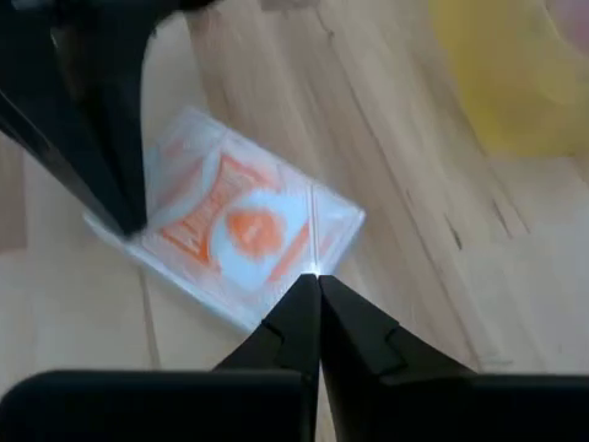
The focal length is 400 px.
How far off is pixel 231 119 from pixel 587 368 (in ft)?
0.63

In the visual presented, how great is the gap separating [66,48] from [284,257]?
4.34 inches

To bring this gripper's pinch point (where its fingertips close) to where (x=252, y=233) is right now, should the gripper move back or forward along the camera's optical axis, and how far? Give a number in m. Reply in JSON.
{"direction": "forward", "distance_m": 0.059}

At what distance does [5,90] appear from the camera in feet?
0.38

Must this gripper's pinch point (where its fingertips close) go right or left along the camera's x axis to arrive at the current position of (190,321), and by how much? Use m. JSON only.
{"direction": "left", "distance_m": 0.048}

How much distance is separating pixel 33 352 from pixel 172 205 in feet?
0.25

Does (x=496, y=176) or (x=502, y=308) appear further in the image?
(x=496, y=176)

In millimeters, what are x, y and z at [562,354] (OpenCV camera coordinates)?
(112, 56, 170)

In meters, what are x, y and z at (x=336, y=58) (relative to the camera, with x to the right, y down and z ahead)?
(0.023, -0.090, 0.222)

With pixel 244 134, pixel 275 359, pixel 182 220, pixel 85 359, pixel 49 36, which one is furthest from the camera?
pixel 244 134

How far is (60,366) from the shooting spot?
144mm

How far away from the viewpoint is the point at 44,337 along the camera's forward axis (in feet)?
0.48

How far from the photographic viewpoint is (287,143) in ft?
0.64

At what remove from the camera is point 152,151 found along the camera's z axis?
0.601ft

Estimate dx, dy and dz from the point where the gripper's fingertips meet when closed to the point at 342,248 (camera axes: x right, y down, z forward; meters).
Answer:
(0.013, -0.007, 0.062)

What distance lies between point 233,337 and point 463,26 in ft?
0.65

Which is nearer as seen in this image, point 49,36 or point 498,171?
point 49,36

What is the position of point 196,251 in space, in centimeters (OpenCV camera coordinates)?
(-4.1, 1.2, 16.5)

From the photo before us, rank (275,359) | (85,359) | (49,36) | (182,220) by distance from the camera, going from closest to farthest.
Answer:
(275,359)
(49,36)
(85,359)
(182,220)

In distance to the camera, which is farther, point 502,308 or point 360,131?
point 360,131

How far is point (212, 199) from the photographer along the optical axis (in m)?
0.17

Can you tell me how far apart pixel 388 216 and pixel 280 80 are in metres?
0.09

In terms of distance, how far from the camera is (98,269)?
0.16 meters

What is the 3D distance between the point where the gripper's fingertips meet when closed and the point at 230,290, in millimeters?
60

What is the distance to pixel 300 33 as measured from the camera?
227 mm

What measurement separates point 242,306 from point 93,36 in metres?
0.11

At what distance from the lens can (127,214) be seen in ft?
0.52
